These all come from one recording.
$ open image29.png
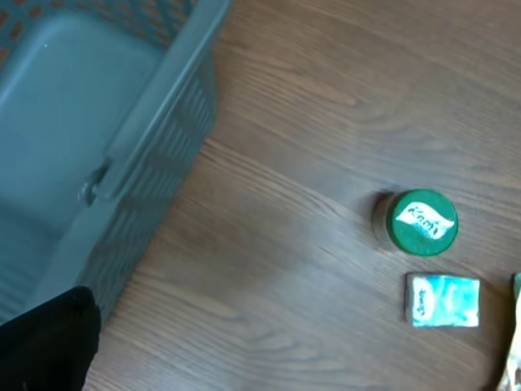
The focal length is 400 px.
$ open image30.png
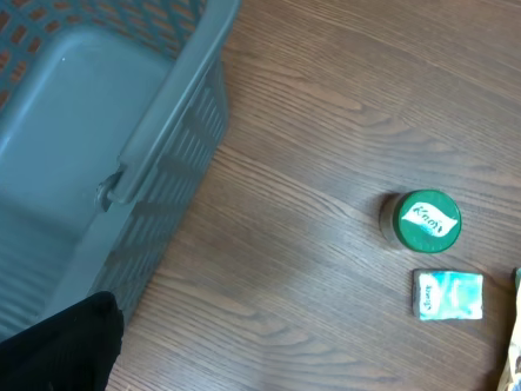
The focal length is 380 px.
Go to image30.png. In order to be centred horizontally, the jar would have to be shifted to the left.
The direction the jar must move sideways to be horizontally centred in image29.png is left.
